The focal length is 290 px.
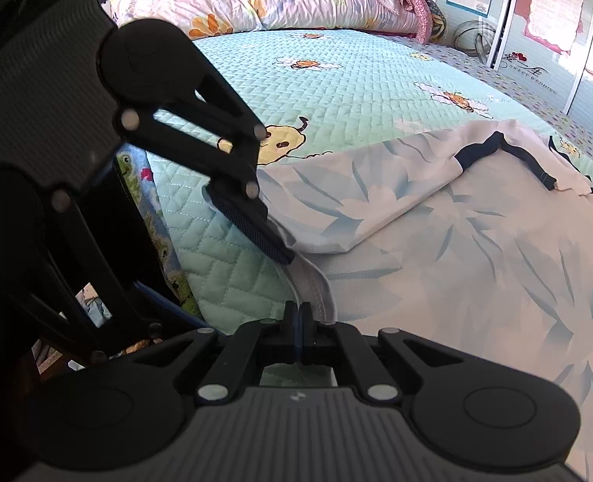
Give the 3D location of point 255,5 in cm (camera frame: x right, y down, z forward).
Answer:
(-15.2, -84.6, 77.2)

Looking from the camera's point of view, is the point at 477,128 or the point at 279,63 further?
the point at 279,63

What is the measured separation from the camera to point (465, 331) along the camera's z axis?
0.512ft

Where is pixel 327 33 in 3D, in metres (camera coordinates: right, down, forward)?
(0.116, -0.807, 0.905)

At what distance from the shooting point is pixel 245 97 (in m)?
0.379

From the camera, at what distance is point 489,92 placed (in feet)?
2.053

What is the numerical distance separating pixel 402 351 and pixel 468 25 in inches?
112.93

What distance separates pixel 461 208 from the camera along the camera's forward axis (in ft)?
0.782

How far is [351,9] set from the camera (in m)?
0.933

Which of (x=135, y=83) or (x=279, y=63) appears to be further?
(x=279, y=63)

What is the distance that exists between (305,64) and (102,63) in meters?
0.580

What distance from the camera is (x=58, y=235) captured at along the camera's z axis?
0.256 feet

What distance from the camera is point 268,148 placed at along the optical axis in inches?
11.15

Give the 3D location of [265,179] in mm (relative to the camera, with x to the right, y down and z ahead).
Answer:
(-26, -52, 237)

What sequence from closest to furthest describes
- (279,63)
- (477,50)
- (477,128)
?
(477,128) < (279,63) < (477,50)

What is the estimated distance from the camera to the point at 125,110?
0.285 feet

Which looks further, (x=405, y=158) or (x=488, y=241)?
(x=405, y=158)

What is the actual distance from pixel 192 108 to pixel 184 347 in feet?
0.301

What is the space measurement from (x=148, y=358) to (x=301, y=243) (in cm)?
12.8

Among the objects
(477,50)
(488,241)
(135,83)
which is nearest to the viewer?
(135,83)

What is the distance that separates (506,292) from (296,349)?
0.177 meters

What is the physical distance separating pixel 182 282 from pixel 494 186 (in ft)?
1.101

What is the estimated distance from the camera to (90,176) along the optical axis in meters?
0.082
